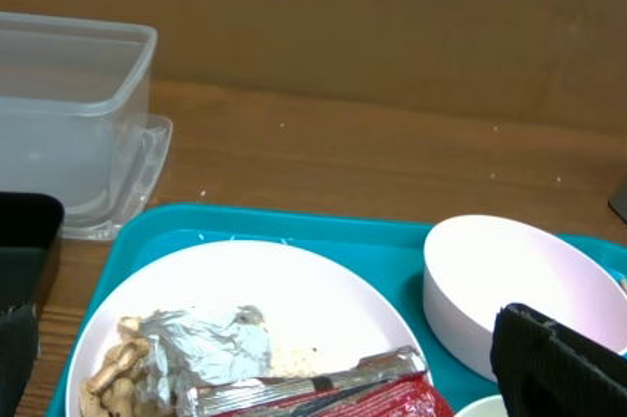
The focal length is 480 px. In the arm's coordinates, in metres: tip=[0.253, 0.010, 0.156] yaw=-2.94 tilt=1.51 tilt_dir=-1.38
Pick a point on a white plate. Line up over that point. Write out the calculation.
White plate: pixel (329, 314)
Going straight down, the gripper lands: below the picture
Offset right in the picture ≈ 0.059 m
Offset up in the picture ≈ 0.147 m
Picture right, in the arm's axes = (cos(yaw), sin(yaw)) = (cos(-2.94), sin(-2.94)) = (-0.980, -0.200)
Picture up, in the arm's axes = (-sin(yaw), cos(yaw)) = (0.200, -0.980)
Move = offset right * picture right + offset up * picture up = 0.059 * (-0.980, -0.200) + 0.147 * (0.200, -0.980) = (-0.028, -0.156) m
Target = tip + move = (0.253, 0.010) + (-0.028, -0.156) = (0.225, -0.146) m
Distance to move = sqrt((-0.028)^2 + (-0.156)^2) = 0.158 m
Lined up already (within 0.02 m)? 0.158 >= 0.02, so no
